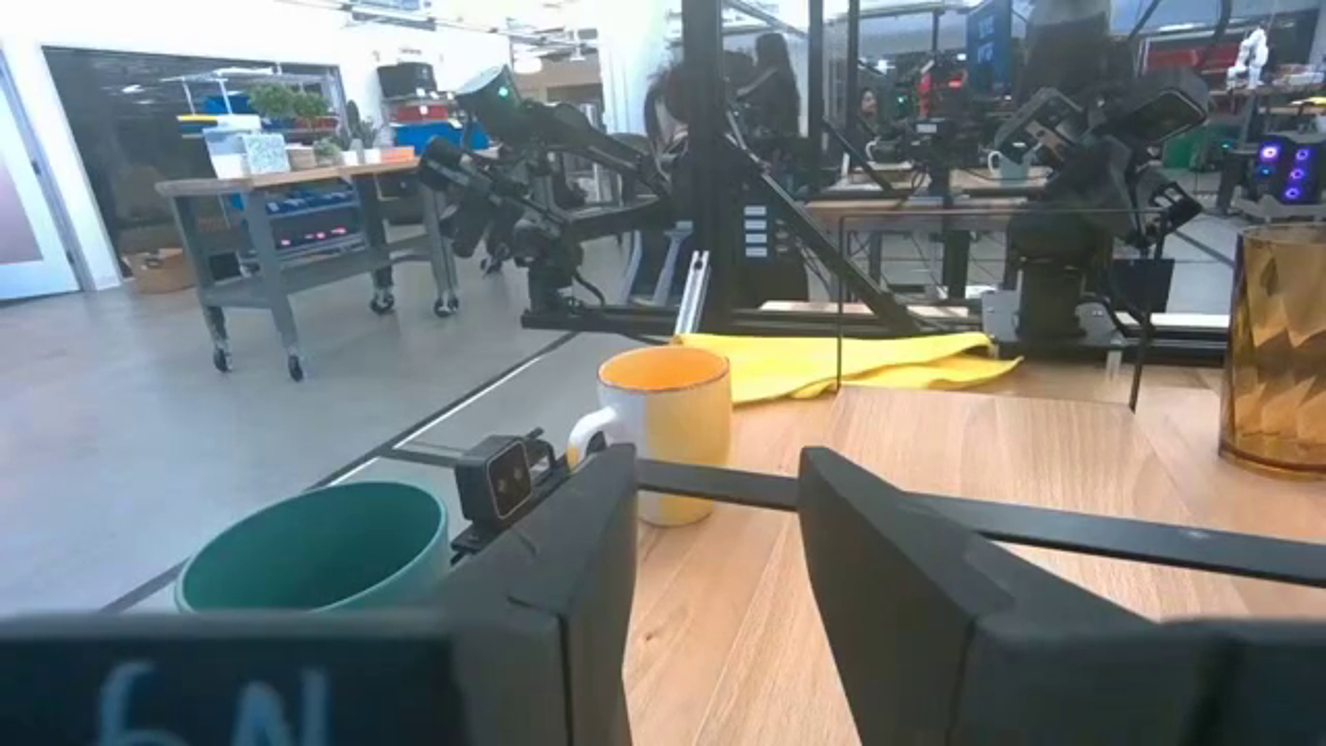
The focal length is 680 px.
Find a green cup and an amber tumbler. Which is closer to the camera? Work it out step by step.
Green cup: at (338, 550), depth ≈ 27.4 cm
Amber tumbler: at (1273, 403), depth ≈ 45.0 cm
Compare the depths: 27.4 < 45.0
Answer: green cup
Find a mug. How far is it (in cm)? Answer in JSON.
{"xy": [659, 390], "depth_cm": 40.6}
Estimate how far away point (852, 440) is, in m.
0.538
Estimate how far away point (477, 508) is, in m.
0.442
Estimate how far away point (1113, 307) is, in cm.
66.2
